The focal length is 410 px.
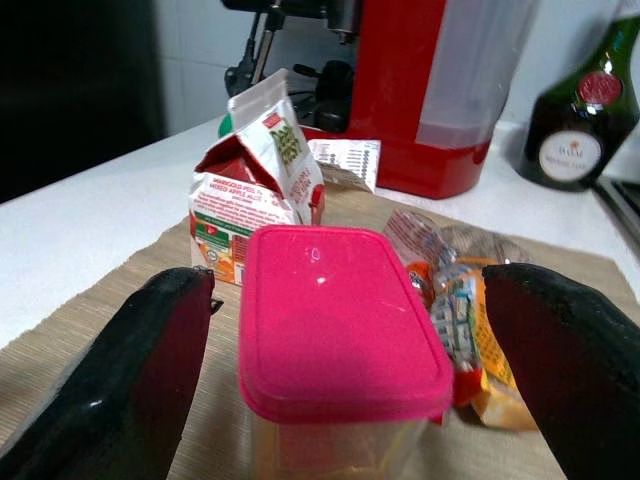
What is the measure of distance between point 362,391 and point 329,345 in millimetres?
18

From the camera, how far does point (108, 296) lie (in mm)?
222

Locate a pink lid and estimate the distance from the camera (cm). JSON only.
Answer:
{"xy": [334, 320], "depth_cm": 13.2}

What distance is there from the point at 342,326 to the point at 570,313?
0.233 feet

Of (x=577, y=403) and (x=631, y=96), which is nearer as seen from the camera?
(x=577, y=403)

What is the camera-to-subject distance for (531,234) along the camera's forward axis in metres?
0.36

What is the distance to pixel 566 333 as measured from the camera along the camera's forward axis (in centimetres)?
7.1

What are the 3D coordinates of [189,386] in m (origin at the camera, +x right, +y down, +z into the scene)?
(-0.027, 0.030, 0.083)

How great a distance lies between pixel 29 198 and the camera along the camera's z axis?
31.4 centimetres

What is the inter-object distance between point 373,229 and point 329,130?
141 millimetres

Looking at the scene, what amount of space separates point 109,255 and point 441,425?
0.711ft

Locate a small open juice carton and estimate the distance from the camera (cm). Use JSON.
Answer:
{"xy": [251, 204], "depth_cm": 21.0}

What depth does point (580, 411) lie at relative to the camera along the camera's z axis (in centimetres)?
6.8

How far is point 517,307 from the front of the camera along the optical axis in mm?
88

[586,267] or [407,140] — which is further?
[407,140]

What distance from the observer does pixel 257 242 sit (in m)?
0.17

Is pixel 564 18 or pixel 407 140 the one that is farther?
pixel 564 18

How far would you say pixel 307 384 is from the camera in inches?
4.31

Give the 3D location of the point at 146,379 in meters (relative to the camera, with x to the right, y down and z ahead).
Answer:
(-0.027, 0.021, 0.062)
